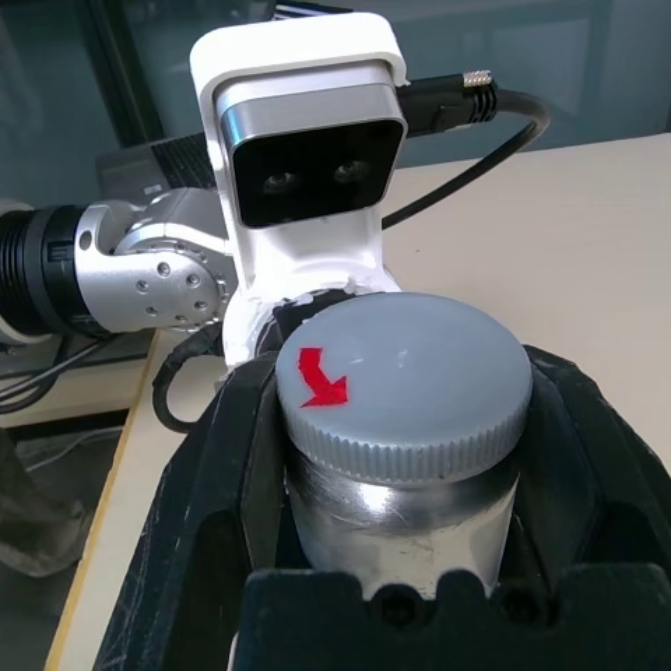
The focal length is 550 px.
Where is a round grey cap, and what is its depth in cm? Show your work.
Position in the image: (406, 387)
Endpoints: (278, 387), (530, 387)
Span in the image = 530 - 278 = 252 px
Real span: about 5.0 cm
Distance from the camera = focal length * real span / span in the image = 550 * 5.0 / 252 = 10.9 cm
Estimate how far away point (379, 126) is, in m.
0.14
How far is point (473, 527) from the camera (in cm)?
11.2
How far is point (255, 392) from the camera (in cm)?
10.8
